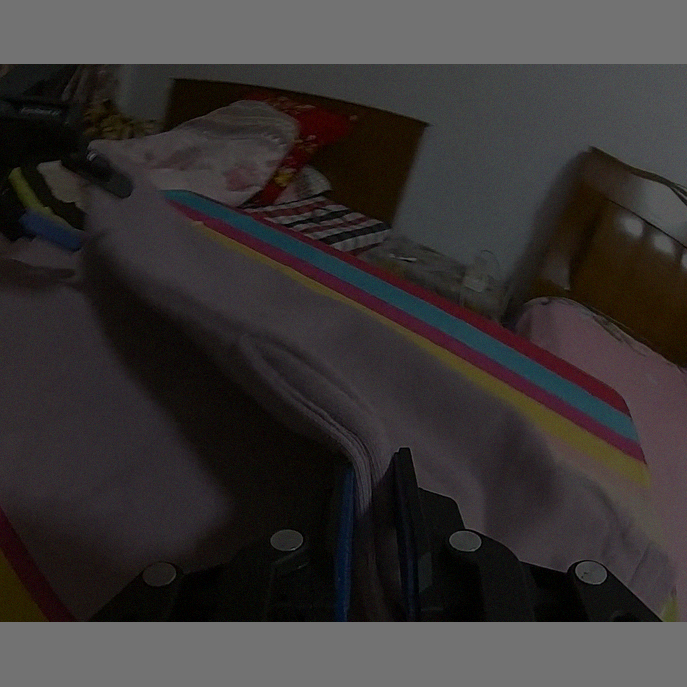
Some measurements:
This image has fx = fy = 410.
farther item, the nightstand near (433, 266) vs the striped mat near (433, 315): The nightstand
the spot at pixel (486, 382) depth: 38.3cm
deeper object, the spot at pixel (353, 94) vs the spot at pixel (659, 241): The spot at pixel (353, 94)
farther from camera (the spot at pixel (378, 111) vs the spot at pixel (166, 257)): The spot at pixel (378, 111)
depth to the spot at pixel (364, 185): 164.0cm
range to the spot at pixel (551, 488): 19.0cm
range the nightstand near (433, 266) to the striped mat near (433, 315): 99.0cm
